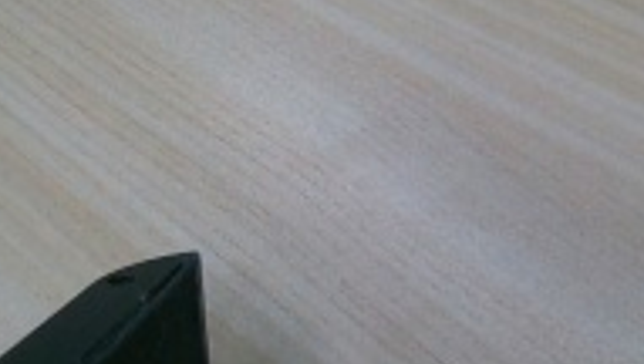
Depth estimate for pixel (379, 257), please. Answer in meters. About 0.11 m.
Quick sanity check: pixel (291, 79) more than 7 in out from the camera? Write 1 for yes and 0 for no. 0
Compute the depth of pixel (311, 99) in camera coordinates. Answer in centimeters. About 13 cm.
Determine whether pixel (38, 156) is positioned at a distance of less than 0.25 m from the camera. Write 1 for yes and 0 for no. 1
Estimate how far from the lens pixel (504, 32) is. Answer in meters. About 0.13 m.
